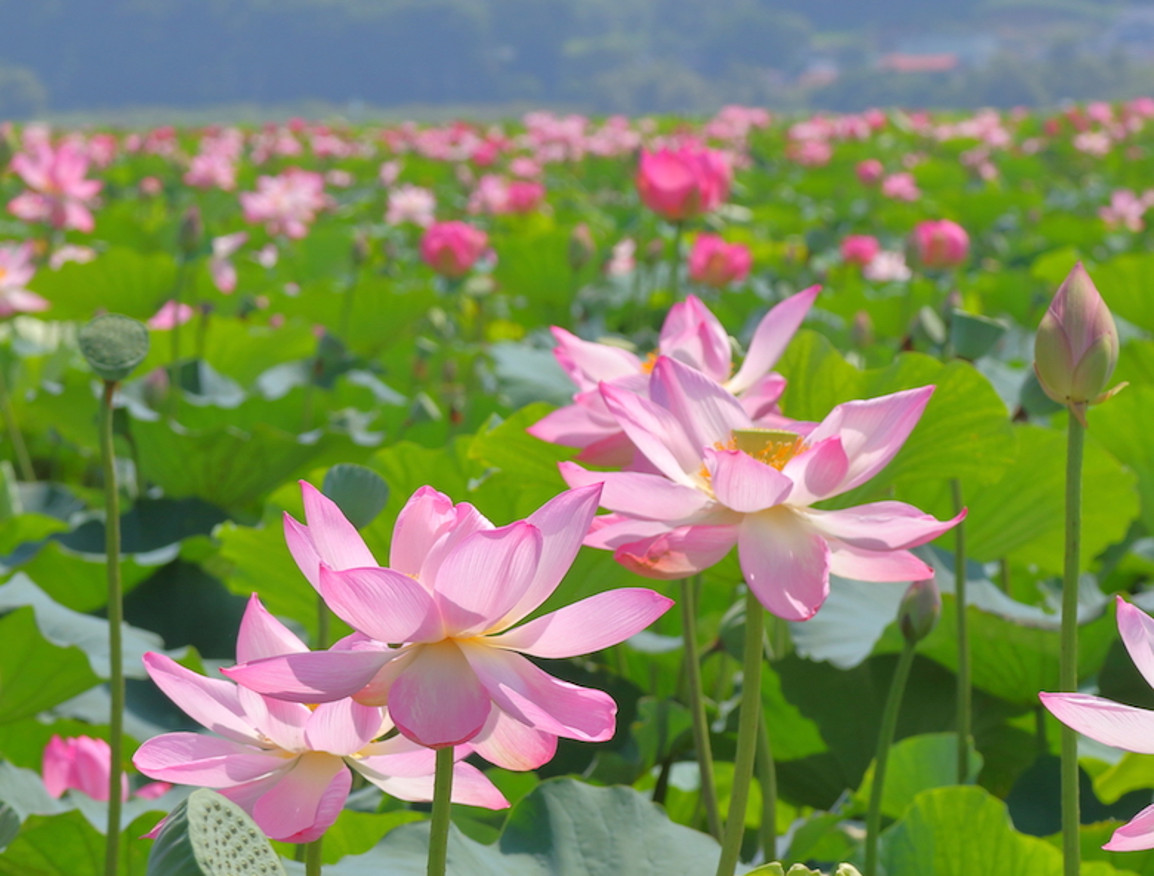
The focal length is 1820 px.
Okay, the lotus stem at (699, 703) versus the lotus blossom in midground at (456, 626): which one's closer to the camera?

lotus blossom in midground

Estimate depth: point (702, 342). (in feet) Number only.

4.2

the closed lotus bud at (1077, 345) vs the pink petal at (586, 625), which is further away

closed lotus bud

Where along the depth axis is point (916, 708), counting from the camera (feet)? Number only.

5.4

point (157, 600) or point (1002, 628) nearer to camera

point (1002, 628)

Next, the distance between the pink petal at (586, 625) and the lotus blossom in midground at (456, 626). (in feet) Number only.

0.2

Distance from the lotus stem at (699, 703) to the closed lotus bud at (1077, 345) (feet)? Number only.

1.3

